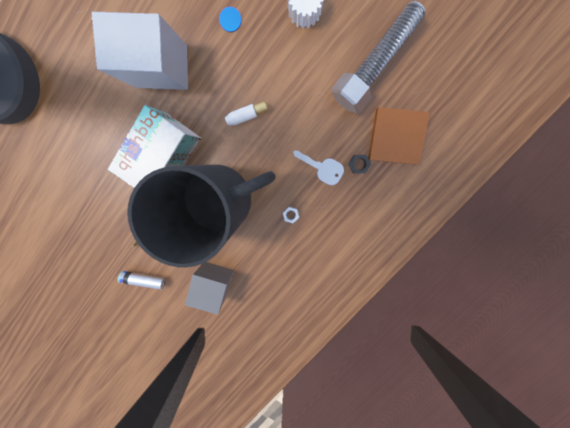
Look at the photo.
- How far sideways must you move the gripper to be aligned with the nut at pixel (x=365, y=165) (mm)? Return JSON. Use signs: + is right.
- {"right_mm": 78}
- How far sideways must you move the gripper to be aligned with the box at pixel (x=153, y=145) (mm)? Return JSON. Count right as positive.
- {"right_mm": -128}
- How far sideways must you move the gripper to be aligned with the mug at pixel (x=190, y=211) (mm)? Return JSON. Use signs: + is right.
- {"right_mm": -114}
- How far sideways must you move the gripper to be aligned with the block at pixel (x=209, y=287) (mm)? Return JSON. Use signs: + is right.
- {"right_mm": -87}
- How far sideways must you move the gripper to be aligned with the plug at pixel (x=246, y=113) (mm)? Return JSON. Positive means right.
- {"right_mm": -46}
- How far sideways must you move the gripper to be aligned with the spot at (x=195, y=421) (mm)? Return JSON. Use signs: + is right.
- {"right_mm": -129}
